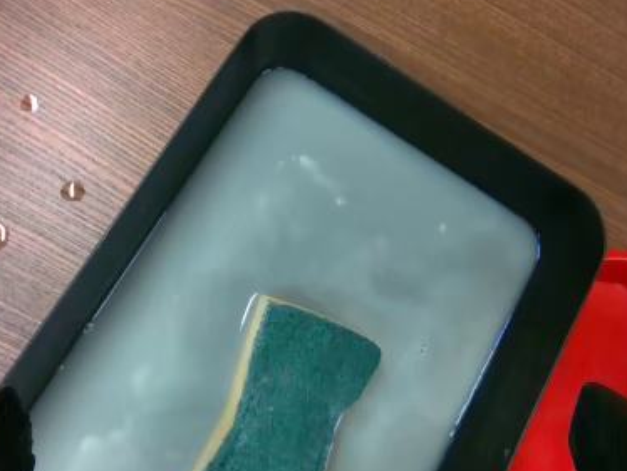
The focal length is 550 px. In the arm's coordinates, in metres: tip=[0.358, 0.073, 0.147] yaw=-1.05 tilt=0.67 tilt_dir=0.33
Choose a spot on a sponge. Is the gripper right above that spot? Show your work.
Sponge: pixel (309, 362)
Going straight down, the gripper lands at: (249, 367)
Error right in the picture ~ 0.024 m
Error up in the picture ~ 0.002 m
Picture right, in the arm's axes = (cos(yaw), sin(yaw)) = (cos(-1.05), sin(-1.05)) = (0.498, -0.867)
Picture up, in the arm's axes = (-sin(yaw), cos(yaw)) = (0.867, 0.498)
Move = error right * picture right + error up * picture up = 0.024 * (0.498, -0.867) + 0.002 * (0.867, 0.498) = (0.014, -0.020) m
Goal = tip + move = (0.358, 0.073) + (0.014, -0.020) = (0.372, 0.053) m
Distance to move = sqrt(0.014**2 + (-0.020)**2) = 0.024 m
Lined up (within 0.02 m)? 0.024 >= 0.02, so no
